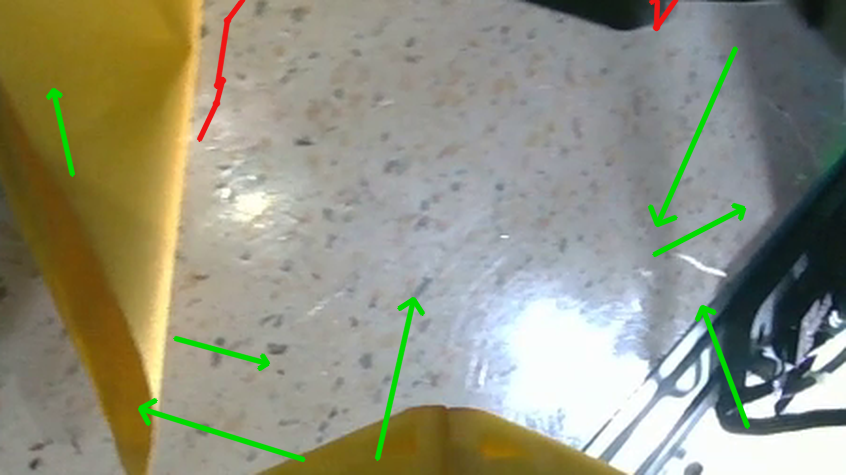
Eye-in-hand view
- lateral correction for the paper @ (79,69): left
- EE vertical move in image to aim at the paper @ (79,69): up
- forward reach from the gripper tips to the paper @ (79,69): 0.016 meters
